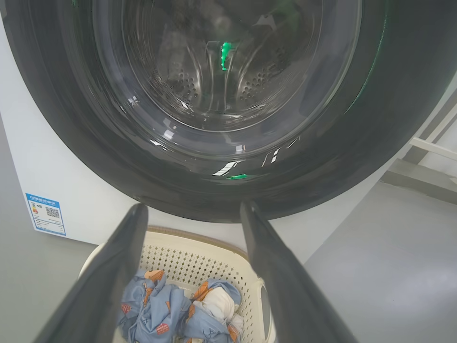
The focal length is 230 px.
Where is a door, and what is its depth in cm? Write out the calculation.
Position in the image: (39, 95)
Edges: (41, 111), (430, 111)
Apparent size = 430 − 41 = 389 px
Actual size ≈ 46.1 cm
Depth = focal length × actual size / apparent size = 230 × 46.1 / 389 = 27.3 cm
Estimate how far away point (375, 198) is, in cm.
107.6
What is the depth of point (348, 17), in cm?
23.4
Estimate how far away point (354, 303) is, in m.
0.602
